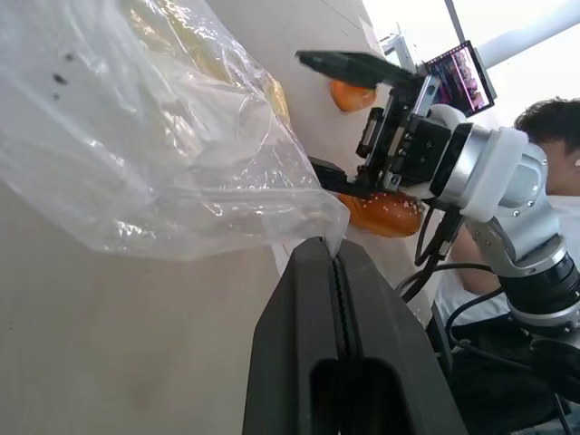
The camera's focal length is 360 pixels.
Question: Give the depth of the person at [552, 127] relative to the camera.
[a] 17.6 inches
[b] 69.7 inches
[c] 35.0 inches
Answer: c

Question: is the camera less than 5.9 inches away from the surface at [340, 257]
[a] No
[b] Yes
Answer: b

Question: Of the two, the surface at [399, 186] and the surface at [517, 143], which one is farther back?
[a] the surface at [517, 143]
[b] the surface at [399, 186]
Answer: b

